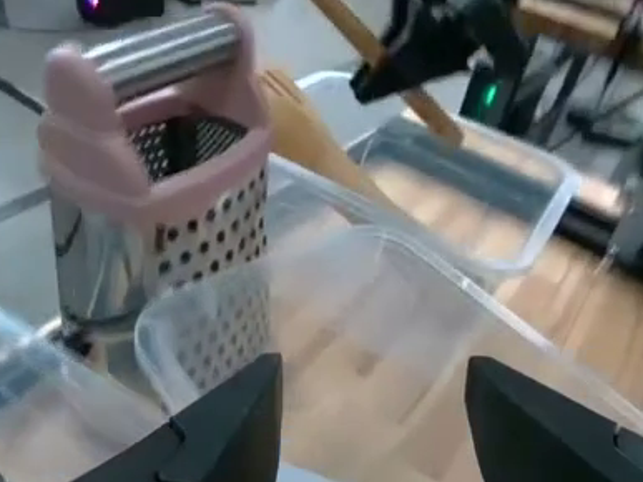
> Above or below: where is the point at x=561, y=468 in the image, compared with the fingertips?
Below.
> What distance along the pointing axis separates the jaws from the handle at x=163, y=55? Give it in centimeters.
17.7cm.
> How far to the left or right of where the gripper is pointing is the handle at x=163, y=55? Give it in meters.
Left: 0.086m.
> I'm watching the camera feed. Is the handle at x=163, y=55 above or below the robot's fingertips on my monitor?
Above.
